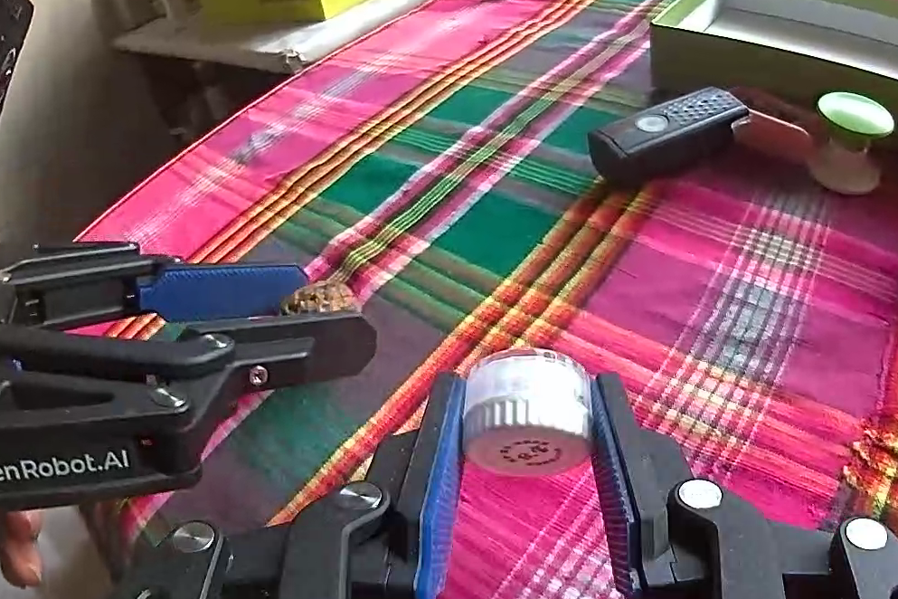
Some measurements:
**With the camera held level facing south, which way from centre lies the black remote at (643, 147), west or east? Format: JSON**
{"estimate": "west"}

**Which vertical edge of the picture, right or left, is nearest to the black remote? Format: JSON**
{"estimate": "right"}

